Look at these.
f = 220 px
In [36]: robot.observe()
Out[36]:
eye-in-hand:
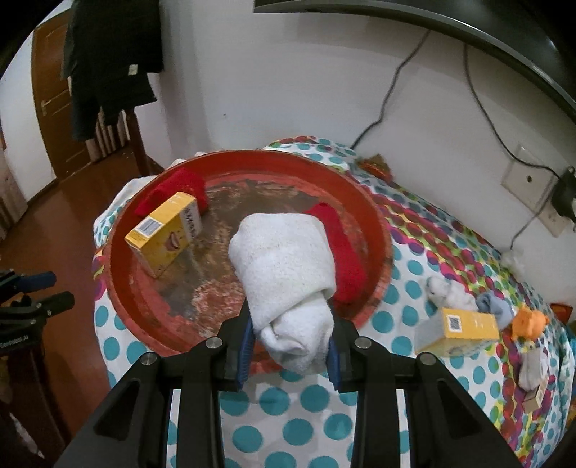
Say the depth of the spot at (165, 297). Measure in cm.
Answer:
approx. 19.4cm
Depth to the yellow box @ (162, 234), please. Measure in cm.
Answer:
approx. 19.5cm
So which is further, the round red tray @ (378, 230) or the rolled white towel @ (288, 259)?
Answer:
the round red tray
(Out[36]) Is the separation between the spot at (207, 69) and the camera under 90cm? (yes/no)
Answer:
yes
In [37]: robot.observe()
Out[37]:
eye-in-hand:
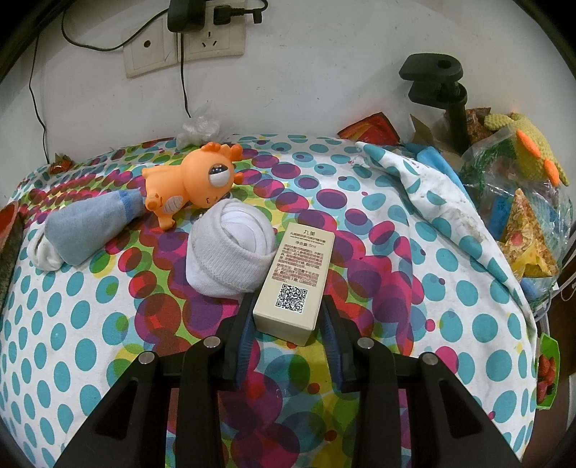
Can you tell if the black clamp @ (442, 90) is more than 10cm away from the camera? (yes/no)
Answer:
yes
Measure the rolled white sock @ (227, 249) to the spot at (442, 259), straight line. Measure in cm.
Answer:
approx. 16.9cm
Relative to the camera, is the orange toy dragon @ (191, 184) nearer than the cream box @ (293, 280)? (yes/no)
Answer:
no
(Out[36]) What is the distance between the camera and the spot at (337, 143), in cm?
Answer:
approx. 41.0cm
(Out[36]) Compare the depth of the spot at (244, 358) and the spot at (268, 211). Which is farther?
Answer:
the spot at (268, 211)
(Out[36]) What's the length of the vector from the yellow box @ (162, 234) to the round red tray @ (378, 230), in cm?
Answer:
approx. 23.2cm
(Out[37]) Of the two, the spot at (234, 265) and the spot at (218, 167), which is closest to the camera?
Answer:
the spot at (234, 265)
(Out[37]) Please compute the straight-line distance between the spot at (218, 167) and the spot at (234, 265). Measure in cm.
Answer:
approx. 7.7cm
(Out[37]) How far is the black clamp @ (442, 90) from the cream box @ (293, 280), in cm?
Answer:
approx. 28.1cm
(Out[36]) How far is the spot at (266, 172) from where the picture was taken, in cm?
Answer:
approx. 35.2cm
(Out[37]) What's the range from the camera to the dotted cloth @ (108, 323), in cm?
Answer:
approx. 10.7cm
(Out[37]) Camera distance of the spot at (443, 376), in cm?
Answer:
approx. 5.2cm
